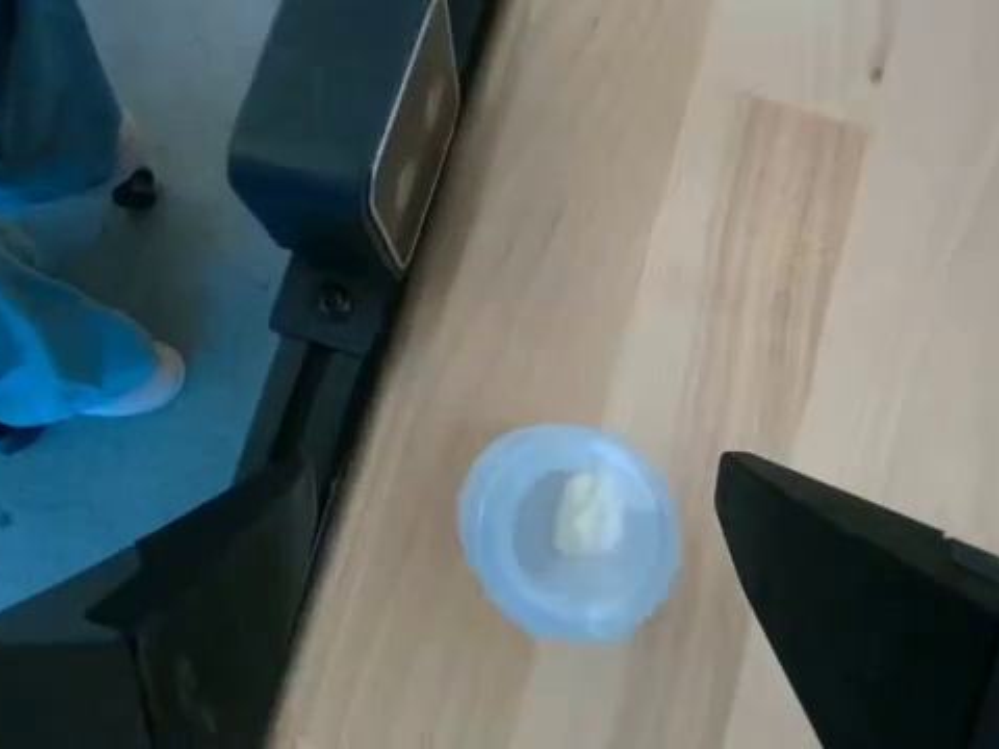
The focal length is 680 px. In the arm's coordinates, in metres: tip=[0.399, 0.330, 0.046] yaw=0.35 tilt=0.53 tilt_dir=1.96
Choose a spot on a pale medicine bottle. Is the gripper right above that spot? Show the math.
Pale medicine bottle: pixel (571, 529)
Where the gripper would land: (530, 487)
Error right in the image: about 0.005 m
Error up in the image: about -0.006 m
Image right, in the arm's axes = (cos(yaw), sin(yaw)) = (cos(0.35), sin(0.35)) = (0.939, 0.343)
Image up, in the arm's axes = (-sin(yaw), cos(yaw)) = (-0.343, 0.939)
Move = error right * image right + error up * image up = 0.005 * (0.939, 0.343) + (-0.006) * (-0.343, 0.939) = (0.007, -0.004) m
New position = tip + move = (0.399, 0.330) + (0.007, -0.004) = (0.406, 0.326) m
Length of the move = sqrt(0.007^2 + (-0.004)^2) = 0.008 m
Lined up (within 0.02 m)? 0.008 < 0.02, so yes
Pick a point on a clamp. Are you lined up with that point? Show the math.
Clamp: pixel (365, 125)
Where the gripper would land: (530, 487)
Error right in the image: about -0.026 m
Error up in the image: about 0.057 m
Image right, in the arm's axes = (cos(yaw), sin(yaw)) = (cos(0.35), sin(0.35)) = (0.939, 0.343)
Image up, in the arm's axes = (-sin(yaw), cos(yaw)) = (-0.343, 0.939)
Move = error right * image right + error up * image up = -0.026 * (0.939, 0.343) + 0.057 * (-0.343, 0.939) = (-0.044, 0.045) m
New position = tip + move = (0.399, 0.330) + (-0.044, 0.045) = (0.355, 0.375) m
Length of the move = sqrt((-0.044)^2 + 0.045^2) = 0.063 m
Lined up (within 0.02 m)? 0.063 >= 0.02, so no
